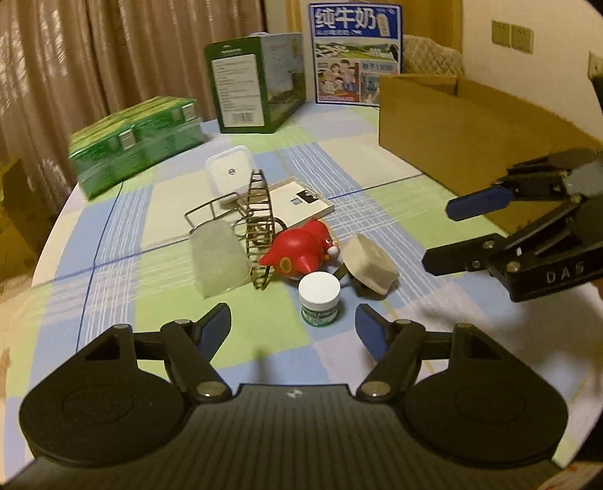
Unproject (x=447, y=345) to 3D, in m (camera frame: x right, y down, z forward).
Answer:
(0.055, 0.037, 0.084)

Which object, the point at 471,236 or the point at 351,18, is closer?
the point at 471,236

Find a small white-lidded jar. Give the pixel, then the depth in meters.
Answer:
[319,298], 0.198 meters

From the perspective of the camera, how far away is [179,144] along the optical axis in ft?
1.608

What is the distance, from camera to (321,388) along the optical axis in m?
0.061

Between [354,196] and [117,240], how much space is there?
1.033ft

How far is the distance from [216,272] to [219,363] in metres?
0.084

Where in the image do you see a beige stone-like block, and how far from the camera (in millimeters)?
(371,266), 206 millimeters

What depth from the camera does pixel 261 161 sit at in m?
0.441

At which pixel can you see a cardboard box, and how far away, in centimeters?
(464,124), 27.1 centimeters

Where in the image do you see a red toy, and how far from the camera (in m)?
(298, 249), 0.230 m

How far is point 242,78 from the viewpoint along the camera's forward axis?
465 mm

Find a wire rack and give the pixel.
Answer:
[258, 234]

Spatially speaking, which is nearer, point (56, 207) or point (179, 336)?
point (179, 336)

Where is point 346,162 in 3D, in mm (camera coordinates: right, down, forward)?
(81, -120, 419)

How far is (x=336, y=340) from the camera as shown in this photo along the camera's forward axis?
0.669ft

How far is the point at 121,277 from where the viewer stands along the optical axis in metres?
0.271

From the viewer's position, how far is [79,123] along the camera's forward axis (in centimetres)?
107.1

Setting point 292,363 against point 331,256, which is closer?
point 292,363

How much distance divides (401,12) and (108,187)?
0.723 meters

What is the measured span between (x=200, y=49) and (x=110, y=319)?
4.574 feet

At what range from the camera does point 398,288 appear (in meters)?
0.235
